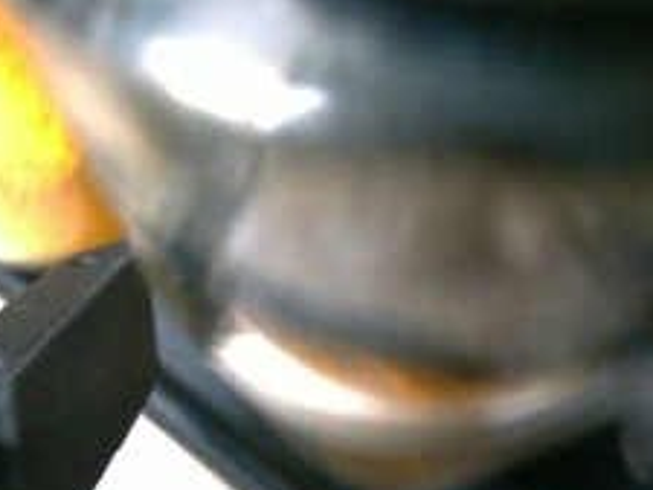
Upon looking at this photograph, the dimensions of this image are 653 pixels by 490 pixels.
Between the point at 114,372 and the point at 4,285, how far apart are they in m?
0.052

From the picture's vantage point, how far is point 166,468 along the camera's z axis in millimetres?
127

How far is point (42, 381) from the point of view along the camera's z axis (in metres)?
0.066

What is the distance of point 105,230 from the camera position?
0.342 feet

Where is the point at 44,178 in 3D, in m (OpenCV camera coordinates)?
(-0.046, -0.011, 0.105)

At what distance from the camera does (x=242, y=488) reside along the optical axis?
121mm

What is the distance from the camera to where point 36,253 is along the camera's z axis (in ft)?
0.358

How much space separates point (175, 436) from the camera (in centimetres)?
12.6

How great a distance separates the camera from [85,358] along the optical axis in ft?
0.244

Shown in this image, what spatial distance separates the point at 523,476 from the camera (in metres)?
0.103

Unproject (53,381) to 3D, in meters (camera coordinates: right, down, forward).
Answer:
(-0.028, 0.014, 0.068)

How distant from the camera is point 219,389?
0.110 m

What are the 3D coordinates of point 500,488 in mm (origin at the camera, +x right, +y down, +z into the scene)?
(28, 39, 100)

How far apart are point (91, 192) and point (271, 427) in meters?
0.049
